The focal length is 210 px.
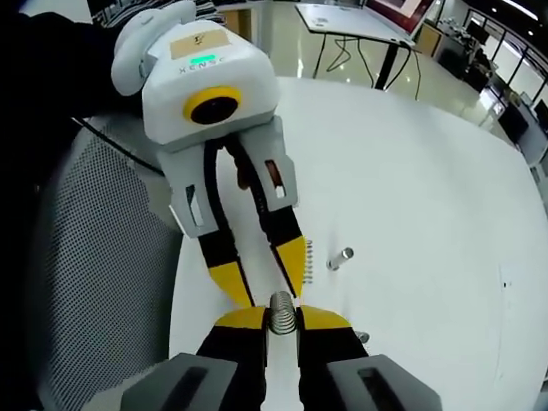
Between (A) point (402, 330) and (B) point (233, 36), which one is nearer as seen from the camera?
(B) point (233, 36)

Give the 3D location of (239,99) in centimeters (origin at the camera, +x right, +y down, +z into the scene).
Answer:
(-1.5, -4.6, 8.4)

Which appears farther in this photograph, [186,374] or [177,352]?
[177,352]

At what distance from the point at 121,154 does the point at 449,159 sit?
58.1cm

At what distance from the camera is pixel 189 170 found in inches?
4.88

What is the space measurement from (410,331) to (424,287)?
0.065m

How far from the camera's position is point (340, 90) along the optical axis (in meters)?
0.425

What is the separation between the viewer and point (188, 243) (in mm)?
256

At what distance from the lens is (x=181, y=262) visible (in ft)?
0.800

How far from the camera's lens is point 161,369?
4.5 centimetres

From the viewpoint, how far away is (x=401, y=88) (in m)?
1.865

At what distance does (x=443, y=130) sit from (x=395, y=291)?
44.0cm

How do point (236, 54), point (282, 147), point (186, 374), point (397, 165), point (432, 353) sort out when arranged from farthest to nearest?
point (397, 165) > point (432, 353) > point (282, 147) > point (236, 54) > point (186, 374)

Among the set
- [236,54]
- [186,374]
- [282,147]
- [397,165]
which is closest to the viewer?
[186,374]

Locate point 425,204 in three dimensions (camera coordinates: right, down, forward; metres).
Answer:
(0.249, -0.005, 0.285)

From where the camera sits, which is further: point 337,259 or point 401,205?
point 401,205

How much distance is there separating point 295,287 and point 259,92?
0.126m

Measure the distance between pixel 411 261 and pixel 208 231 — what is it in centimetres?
26.5

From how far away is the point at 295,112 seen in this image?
0.376 meters

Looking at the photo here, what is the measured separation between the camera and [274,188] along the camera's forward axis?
13.7 centimetres

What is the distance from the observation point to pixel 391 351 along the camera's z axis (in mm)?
187

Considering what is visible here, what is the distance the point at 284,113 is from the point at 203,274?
0.310m

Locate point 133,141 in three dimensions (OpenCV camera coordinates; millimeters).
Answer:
(-169, -80, 208)
